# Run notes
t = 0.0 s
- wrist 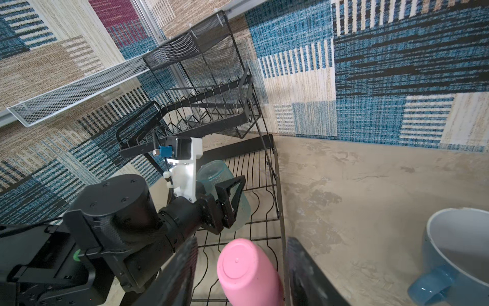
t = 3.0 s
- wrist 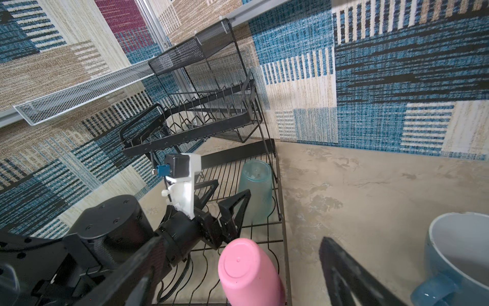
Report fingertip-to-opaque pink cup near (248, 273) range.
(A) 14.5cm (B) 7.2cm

(A)

